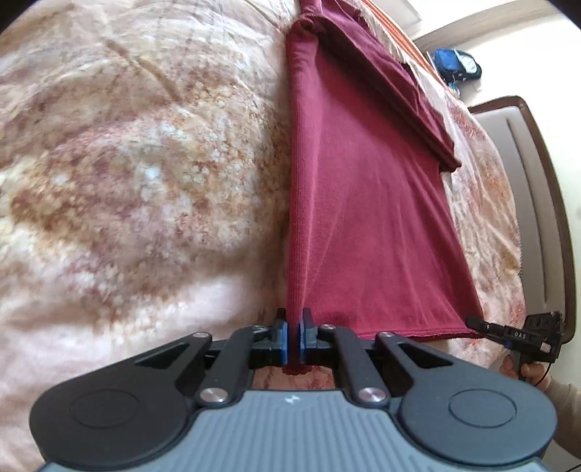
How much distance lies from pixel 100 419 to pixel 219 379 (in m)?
0.035

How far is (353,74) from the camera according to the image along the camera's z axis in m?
0.291

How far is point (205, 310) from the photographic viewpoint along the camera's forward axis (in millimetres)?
152

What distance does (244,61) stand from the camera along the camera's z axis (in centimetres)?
18.3

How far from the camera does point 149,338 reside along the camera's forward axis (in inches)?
4.98

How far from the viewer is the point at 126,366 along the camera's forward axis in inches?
2.57

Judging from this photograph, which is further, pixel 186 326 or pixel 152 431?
pixel 186 326

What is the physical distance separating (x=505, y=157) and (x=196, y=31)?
2.003 meters

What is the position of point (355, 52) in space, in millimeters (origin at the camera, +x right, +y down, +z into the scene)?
(75, -251, 268)

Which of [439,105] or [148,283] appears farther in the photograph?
[439,105]

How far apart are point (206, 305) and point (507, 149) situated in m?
2.077

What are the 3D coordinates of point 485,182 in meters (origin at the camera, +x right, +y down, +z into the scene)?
(0.707, -0.261, 0.813)

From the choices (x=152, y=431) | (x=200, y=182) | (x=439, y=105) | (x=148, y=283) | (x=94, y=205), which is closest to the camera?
(x=152, y=431)

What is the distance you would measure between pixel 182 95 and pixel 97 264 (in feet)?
0.387

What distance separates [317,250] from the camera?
20.5 centimetres

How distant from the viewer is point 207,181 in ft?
0.521

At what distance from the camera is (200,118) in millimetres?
156

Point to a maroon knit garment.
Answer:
[367,203]
